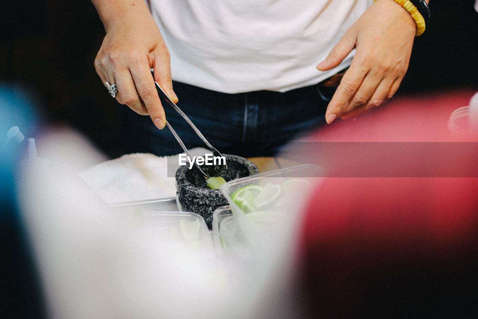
[request] Camera distance of the metal tongs, in m?
[reply] ~0.569 m
[request] What distance separates the white cloth near <136, 177> from the camera, in m?
[reply] ~0.683 m
[request] I need the length of the speckled granite bowl. [m]
[reply] ~0.102 m
[request] Can you tell me which is farther away, the clear plastic container near <266, 210> or the speckled granite bowl?
[reply] The speckled granite bowl
